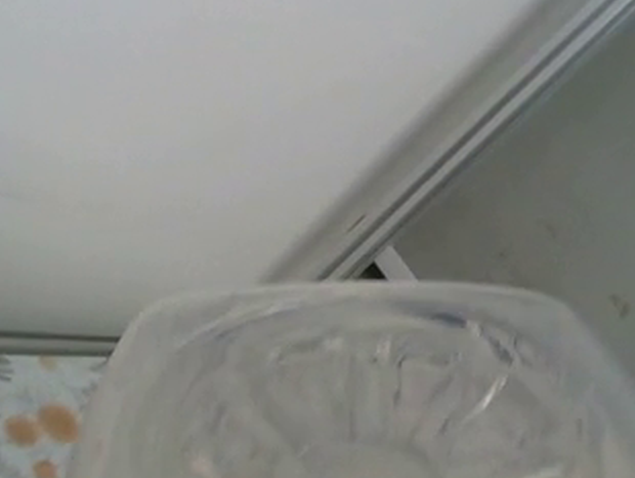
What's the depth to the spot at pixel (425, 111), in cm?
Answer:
Around 87.2 cm.
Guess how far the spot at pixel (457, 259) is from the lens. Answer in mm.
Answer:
Around 890 mm.
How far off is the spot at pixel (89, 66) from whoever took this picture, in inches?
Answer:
Around 22.9 in.
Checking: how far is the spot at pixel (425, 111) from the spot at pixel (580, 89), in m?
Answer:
Around 0.159 m.
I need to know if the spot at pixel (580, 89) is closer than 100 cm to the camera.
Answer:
Yep.
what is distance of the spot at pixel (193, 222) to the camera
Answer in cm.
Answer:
Around 79.5 cm.
